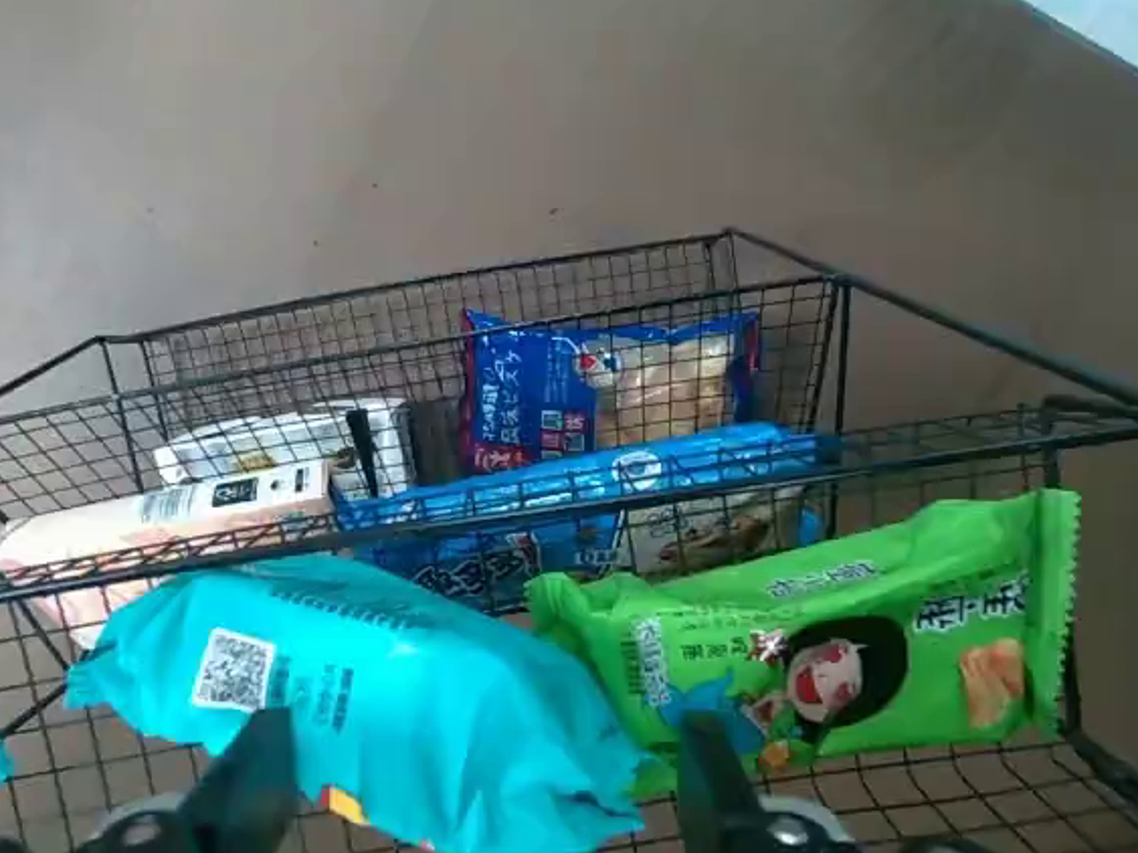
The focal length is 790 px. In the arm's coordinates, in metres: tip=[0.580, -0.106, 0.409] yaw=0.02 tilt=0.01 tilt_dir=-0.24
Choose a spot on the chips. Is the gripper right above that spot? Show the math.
Chips: pixel (370, 704)
Spot straight below the gripper: (491, 728)
Offset right in the picture ≈ -0.023 m
Offset up in the picture ≈ 0.006 m
Picture right, in the arm's axes = (cos(yaw), sin(yaw)) = (cos(0.02), sin(0.02)) = (1.000, 0.020)
Picture up, in the arm's axes = (-sin(yaw), cos(yaw)) = (-0.020, 1.000)
Move = offset right × picture right + offset up × picture up = -0.023 × (1.000, 0.020) + 0.006 × (-0.020, 1.000) = (-0.023, 0.006) m
Goal = tip + move = (0.580, -0.106) + (-0.023, 0.006) = (0.557, -0.100) m
Length of the move = √((-0.023)² + 0.006²) = 0.024 m
Lined up (within 0.02 m)? 0.024 ≥ 0.02, so no
